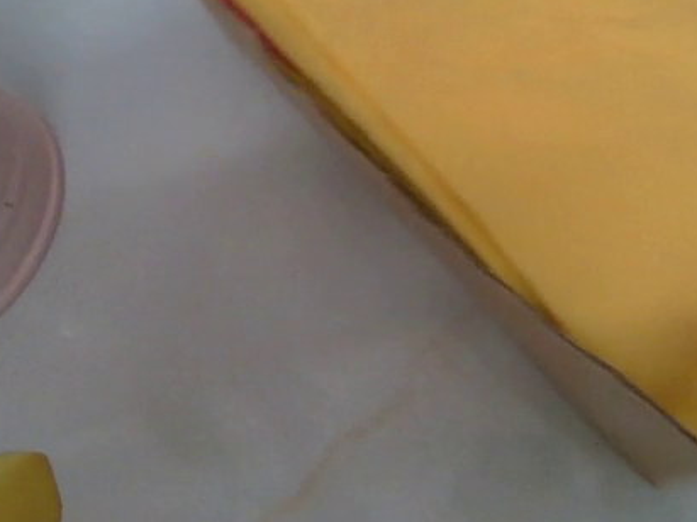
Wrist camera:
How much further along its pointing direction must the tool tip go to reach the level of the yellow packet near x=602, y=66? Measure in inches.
2.6 inches
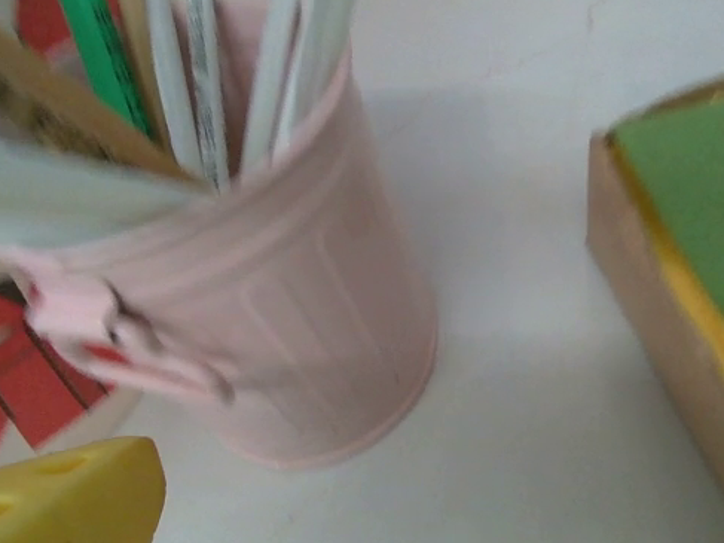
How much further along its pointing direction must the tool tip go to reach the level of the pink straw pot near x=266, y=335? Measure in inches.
1.7 inches
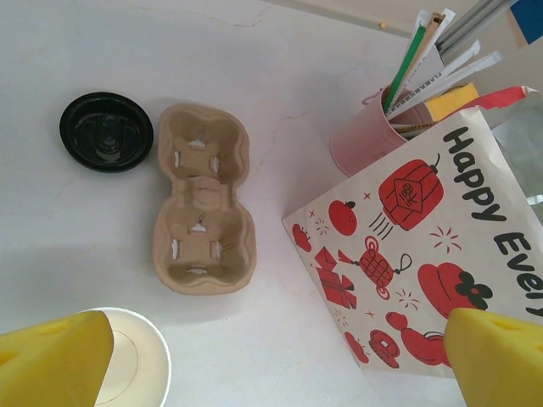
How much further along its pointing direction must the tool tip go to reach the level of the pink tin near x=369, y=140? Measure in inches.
14.4 inches
